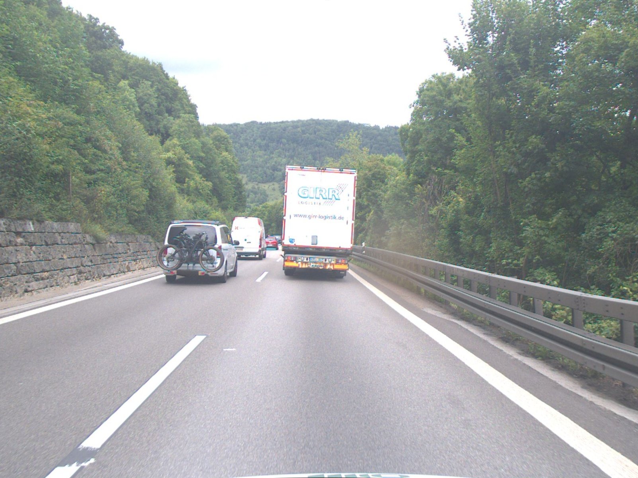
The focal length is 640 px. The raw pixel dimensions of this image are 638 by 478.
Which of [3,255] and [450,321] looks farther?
[3,255]

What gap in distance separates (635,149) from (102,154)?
1784cm

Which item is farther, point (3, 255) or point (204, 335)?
point (3, 255)

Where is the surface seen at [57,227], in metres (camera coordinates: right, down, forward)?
(-7.05, -0.30, 17.43)

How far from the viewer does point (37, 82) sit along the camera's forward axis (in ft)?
67.7

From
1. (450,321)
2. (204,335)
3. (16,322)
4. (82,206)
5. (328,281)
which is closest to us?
(204,335)

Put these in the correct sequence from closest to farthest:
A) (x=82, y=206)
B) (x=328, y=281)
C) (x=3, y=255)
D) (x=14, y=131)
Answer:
(x=3, y=255)
(x=14, y=131)
(x=82, y=206)
(x=328, y=281)

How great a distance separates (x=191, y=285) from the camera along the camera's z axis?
19.0 metres

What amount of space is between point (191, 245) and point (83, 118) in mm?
5876

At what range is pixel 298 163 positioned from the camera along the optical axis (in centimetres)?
2230

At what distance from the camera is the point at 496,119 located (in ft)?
79.0

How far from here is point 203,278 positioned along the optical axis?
18.8 meters

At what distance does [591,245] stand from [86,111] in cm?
1786

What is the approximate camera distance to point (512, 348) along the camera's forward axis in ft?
31.5

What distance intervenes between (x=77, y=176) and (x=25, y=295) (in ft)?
26.0

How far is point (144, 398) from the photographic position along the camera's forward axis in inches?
235

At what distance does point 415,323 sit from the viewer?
1214cm

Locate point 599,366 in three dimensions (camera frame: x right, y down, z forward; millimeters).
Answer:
(3015, 1308, 6911)

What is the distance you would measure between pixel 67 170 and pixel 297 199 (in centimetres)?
743

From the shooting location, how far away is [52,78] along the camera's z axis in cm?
2120

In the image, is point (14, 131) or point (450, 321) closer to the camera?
point (450, 321)

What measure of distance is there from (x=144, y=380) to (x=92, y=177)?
17326 mm

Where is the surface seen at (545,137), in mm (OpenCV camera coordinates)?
(7341, -3140, 20790)
